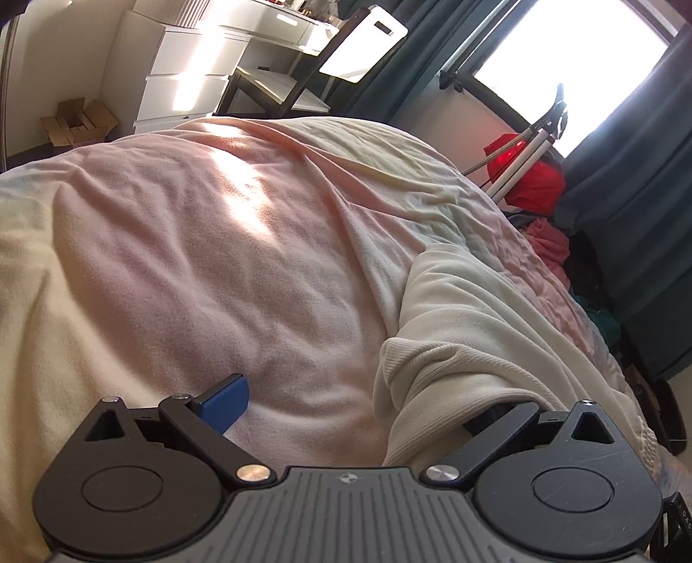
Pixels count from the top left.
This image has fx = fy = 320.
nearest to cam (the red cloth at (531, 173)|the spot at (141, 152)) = The spot at (141, 152)
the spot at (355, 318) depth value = 23 cm
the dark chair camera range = 118 cm
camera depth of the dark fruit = Not visible
